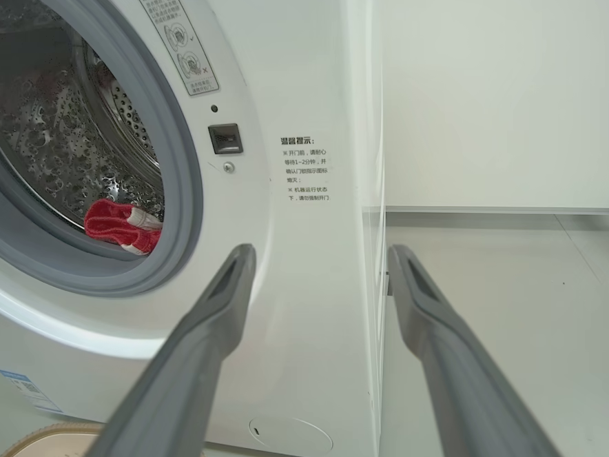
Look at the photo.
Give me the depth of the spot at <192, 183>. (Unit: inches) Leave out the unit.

9.8

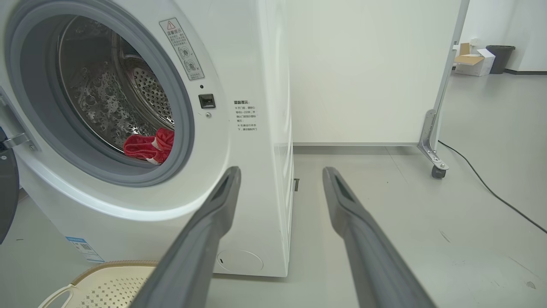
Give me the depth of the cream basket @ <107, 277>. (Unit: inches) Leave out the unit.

16.6

